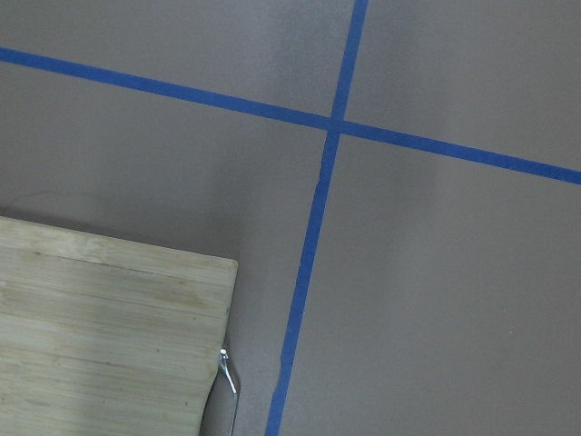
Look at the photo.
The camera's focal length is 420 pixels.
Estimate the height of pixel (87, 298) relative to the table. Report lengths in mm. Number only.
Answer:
20
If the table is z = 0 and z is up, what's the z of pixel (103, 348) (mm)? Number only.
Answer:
20
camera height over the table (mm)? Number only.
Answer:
324
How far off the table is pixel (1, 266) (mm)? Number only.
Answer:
19
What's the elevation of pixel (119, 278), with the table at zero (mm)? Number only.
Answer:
19
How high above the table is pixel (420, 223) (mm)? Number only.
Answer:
0
